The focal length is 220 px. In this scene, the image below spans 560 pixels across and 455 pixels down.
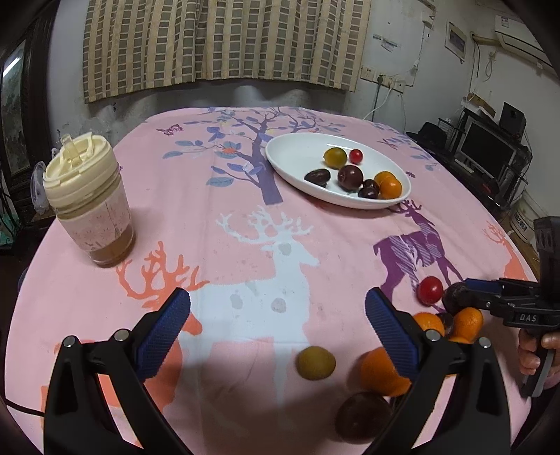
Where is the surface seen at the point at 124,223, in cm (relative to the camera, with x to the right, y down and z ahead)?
(-15.1, -0.7, 17.5)

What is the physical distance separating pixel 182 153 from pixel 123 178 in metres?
0.123

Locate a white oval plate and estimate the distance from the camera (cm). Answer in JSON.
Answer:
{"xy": [300, 154], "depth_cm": 38.7}

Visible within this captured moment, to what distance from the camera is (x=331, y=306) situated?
18.1 centimetres

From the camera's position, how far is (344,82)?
84.4 centimetres

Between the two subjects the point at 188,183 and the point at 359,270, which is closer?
the point at 359,270

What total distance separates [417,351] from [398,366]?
0.013 m

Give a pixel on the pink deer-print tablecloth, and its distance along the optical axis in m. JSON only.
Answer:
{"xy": [244, 217], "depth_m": 0.252}

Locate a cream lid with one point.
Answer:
(85, 168)

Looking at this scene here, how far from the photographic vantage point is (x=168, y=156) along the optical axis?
34.0 centimetres

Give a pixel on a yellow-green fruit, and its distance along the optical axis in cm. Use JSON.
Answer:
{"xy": [315, 362], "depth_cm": 12.5}

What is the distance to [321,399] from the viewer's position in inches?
4.69

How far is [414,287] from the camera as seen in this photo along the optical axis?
0.659 ft

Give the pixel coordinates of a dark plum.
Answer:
(362, 416)

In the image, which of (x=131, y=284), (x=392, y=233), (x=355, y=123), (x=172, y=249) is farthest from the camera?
(x=355, y=123)

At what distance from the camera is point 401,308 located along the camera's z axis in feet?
0.594

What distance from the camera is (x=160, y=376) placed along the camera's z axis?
0.115 metres

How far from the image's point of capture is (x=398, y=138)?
2.042 ft

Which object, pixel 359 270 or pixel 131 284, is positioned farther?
pixel 359 270

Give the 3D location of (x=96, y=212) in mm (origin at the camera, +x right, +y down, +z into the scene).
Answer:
(-153, -15, 134)

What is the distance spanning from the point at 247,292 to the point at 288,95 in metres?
1.097

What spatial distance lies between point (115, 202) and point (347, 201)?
0.251 meters
